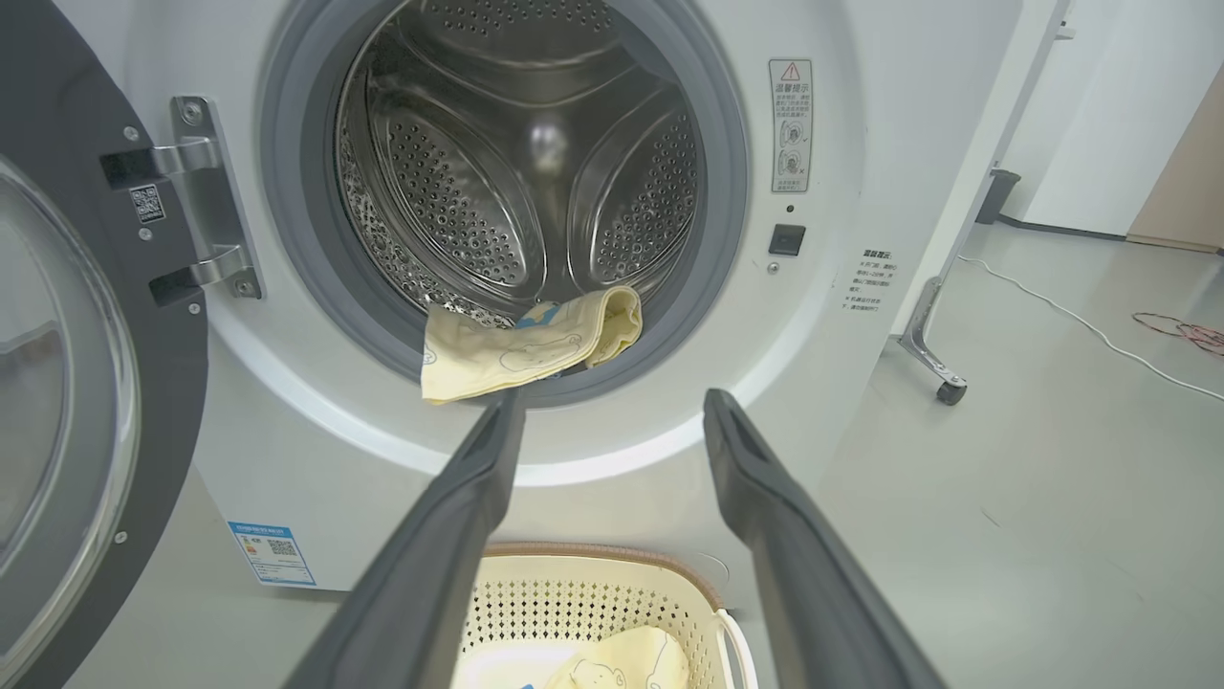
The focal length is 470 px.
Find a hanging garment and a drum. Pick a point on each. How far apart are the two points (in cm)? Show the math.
Hanging garment: pixel (526, 345), depth ≈ 42.4 cm
Drum: pixel (516, 172), depth ≈ 41.7 cm
Difference in the image plane ≈ 15.4 cm
Depth difference = 42.4 - 41.7 = 0.7 cm
Straight-line distance = √(difference in the image plane² + depth difference²) = √(15.4² + 0.7²) = 15.4 cm
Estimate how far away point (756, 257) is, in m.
0.35
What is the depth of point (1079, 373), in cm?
123.0
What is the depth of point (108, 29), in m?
0.25
